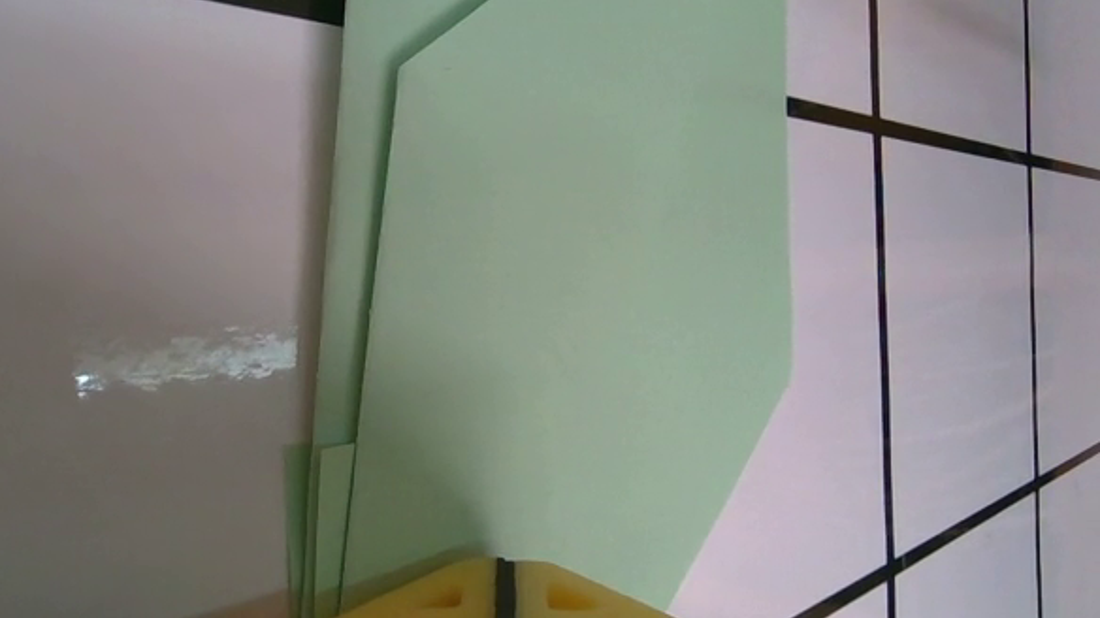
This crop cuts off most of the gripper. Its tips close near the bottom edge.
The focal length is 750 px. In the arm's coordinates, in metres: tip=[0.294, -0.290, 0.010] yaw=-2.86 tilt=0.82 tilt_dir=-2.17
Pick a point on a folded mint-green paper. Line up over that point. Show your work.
Folded mint-green paper: at (573, 306)
Where the gripper would land: (482, 590)
Offset right in the image ≈ 0.015 m
Offset up in the image ≈ 0.037 m
Image right, in the arm's axes = (cos(yaw), sin(yaw)) = (cos(-2.86), sin(-2.86)) = (-0.961, -0.278)
Image up, in the arm's axes = (-sin(yaw), cos(yaw)) = (0.278, -0.961)
Move = offset right × image right + offset up × image up = 0.015 × (-0.961, -0.278) + 0.037 × (0.278, -0.961) = (-0.004, -0.040) m
New position = tip + move = (0.294, -0.290) + (-0.004, -0.040) = (0.290, -0.330) m
Length of the move = √((-0.004)² + (-0.040)²) = 0.040 m
Lined up before the move (within 0.02 m)? 0.040 ≥ 0.02, so no
